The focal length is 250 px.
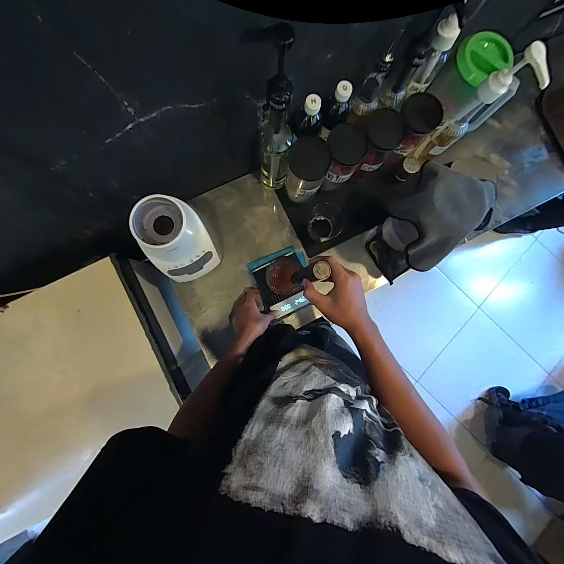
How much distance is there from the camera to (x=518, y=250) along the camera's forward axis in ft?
5.260

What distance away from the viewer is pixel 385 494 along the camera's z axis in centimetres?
18.9

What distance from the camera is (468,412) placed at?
1490 mm

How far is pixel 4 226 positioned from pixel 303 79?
0.649 metres

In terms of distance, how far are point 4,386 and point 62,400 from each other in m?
0.139

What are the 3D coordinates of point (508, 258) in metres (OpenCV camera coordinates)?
(1.502, -0.159, 1.661)

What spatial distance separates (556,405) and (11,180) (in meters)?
2.255

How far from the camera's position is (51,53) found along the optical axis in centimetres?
27.7

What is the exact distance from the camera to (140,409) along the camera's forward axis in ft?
1.913

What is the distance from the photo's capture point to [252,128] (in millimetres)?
568

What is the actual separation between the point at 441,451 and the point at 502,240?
6.266ft

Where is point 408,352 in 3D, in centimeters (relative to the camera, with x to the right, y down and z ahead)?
(79.2, 43.8, 156.4)

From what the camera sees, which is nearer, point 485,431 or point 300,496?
point 300,496

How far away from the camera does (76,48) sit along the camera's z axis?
11.24 inches

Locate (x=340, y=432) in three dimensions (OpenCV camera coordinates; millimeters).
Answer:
(56, 142, 236)

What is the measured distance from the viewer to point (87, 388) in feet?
1.978

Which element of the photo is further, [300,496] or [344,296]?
[344,296]

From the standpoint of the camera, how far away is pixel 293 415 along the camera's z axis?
10.04 inches

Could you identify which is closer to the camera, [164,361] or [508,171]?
[164,361]

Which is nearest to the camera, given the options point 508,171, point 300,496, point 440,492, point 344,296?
point 300,496

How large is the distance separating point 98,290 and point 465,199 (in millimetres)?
839

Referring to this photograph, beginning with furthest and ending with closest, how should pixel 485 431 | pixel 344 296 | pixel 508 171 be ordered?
pixel 485 431
pixel 508 171
pixel 344 296

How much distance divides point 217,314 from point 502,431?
5.138 feet
